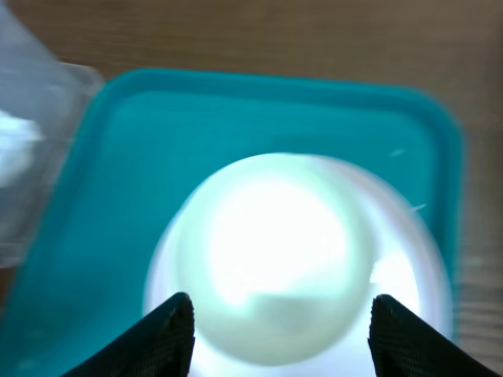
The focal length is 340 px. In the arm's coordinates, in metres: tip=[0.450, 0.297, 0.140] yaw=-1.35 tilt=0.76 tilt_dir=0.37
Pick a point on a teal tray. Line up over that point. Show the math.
Teal tray: at (177, 122)
Spot straight below the gripper: (310, 304)
Error right in the image: about -0.112 m
Error up in the image: about 0.146 m
Image right, in the arm's axes = (cos(yaw), sin(yaw)) = (cos(-1.35), sin(-1.35)) = (0.219, -0.976)
Image up, in the arm's axes = (-sin(yaw), cos(yaw)) = (0.976, 0.219)
Move = error right * image right + error up * image up = -0.112 * (0.219, -0.976) + 0.146 * (0.976, 0.219) = (0.118, 0.141) m
New position = tip + move = (0.450, 0.297) + (0.118, 0.141) = (0.568, 0.438) m
Length of the move = sqrt(0.118^2 + 0.141^2) = 0.184 m
Lined up already (within 0.02 m)? 0.184 >= 0.02, so no
